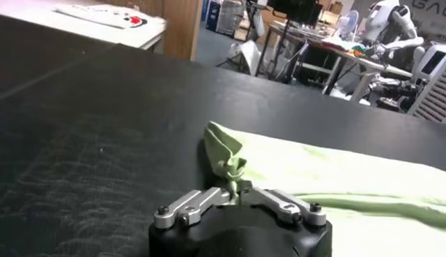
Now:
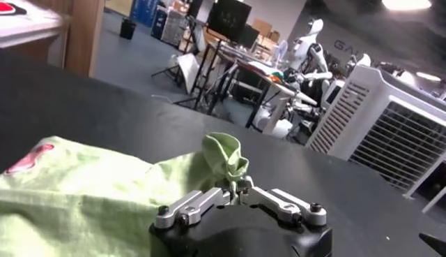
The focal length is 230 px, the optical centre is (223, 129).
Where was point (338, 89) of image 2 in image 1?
[440, 54]
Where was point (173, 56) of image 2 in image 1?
[233, 46]
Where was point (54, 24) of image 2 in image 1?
[163, 28]
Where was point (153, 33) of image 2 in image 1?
[208, 25]
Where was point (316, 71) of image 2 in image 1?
[398, 39]
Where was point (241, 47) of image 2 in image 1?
[303, 25]
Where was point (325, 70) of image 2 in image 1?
[414, 36]
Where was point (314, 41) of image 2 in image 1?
[397, 3]
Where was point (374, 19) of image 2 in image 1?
out of view
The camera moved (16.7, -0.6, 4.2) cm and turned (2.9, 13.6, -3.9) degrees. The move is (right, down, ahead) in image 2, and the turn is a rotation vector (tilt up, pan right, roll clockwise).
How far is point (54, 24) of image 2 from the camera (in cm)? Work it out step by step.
Match in image 1: (163, 28)
Lens distortion: small
Corrected for the turn = (163, 28) rotated by (-2.9, -13.6, 3.9) degrees = (109, 27)
Parallax in x = 109 - 54 = 55 px
Pixels from centre = 109 - 223 = -114 px
Depth = (focal length * move right - pixels from centre * move ahead) / parallax = (230 * 16.7 - (-114) * 4.2) / 55 = (3841 - (-478.8)) / 55 = 4319.8 / 55 = 78.5 cm
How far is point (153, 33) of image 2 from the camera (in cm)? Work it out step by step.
Match in image 1: (208, 25)
Lens distortion: small
Corrected for the turn = (208, 25) rotated by (-2.9, -13.6, 3.9) degrees = (159, 32)
Parallax in x = 159 - 153 = 6 px, too small to triangulate
Depth: about 597.4 cm
